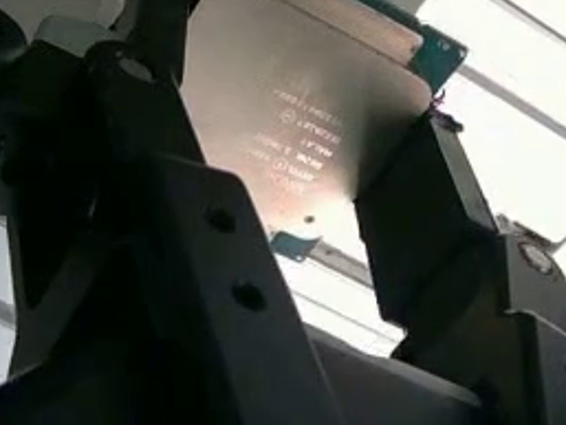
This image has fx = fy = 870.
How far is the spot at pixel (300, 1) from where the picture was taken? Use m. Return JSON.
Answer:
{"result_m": 0.132}
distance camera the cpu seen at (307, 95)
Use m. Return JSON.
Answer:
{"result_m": 0.140}
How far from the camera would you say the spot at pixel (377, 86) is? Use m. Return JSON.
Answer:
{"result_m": 0.140}
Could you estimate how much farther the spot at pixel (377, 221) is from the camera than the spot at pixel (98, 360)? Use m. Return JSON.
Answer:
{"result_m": 0.071}
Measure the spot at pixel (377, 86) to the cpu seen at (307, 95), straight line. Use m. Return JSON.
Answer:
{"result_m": 0.011}
